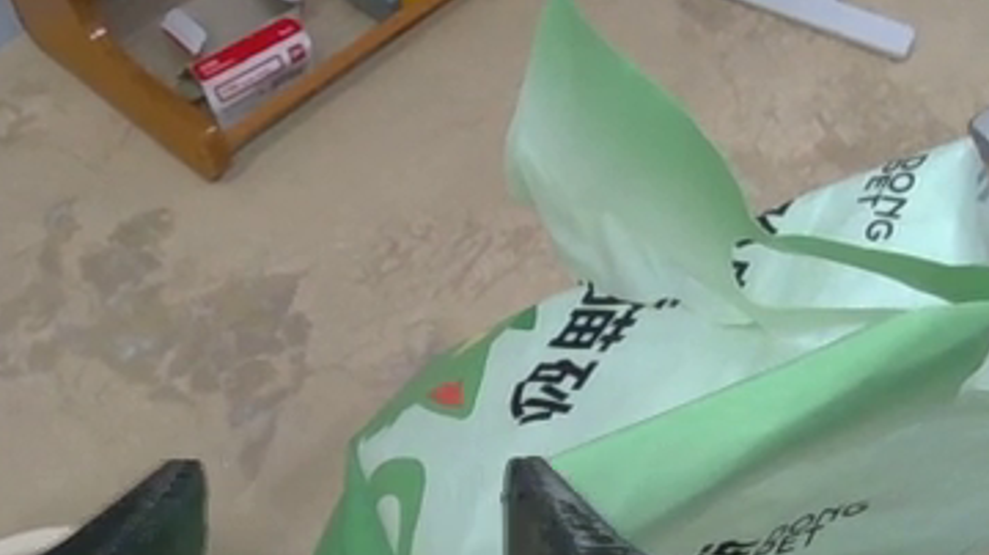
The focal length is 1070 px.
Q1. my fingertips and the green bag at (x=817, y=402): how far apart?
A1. 3.9 inches.

